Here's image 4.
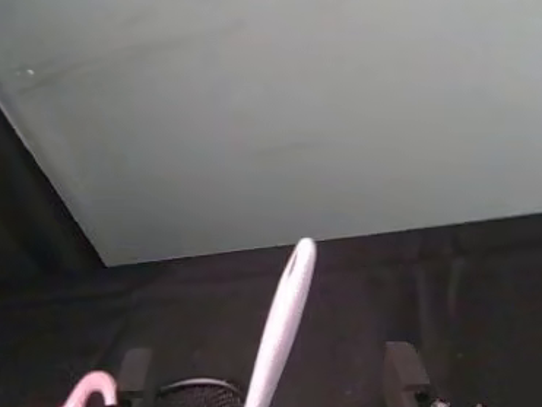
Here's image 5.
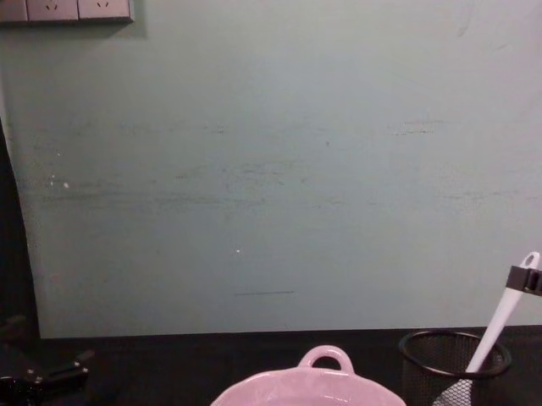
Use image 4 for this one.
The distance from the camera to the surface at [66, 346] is fifty-three centimetres.
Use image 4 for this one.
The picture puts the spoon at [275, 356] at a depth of twenty-one centimetres.
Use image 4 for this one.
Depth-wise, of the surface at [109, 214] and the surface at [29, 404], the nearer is the surface at [29, 404].
